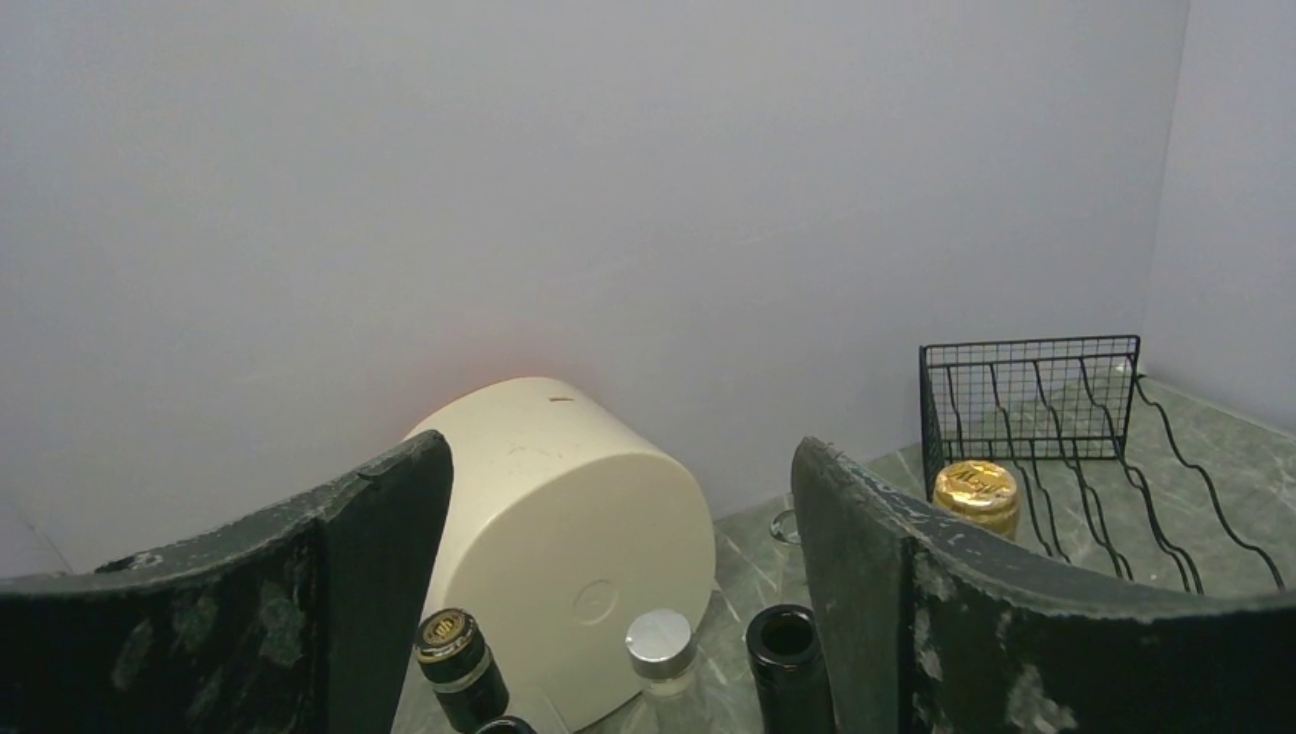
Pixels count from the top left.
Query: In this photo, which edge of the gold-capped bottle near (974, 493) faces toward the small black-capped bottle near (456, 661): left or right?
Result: Left
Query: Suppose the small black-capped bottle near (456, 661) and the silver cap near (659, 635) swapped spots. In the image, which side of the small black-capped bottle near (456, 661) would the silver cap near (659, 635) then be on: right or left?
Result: Left
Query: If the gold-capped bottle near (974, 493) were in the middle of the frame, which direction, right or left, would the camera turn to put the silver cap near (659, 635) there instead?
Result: Left
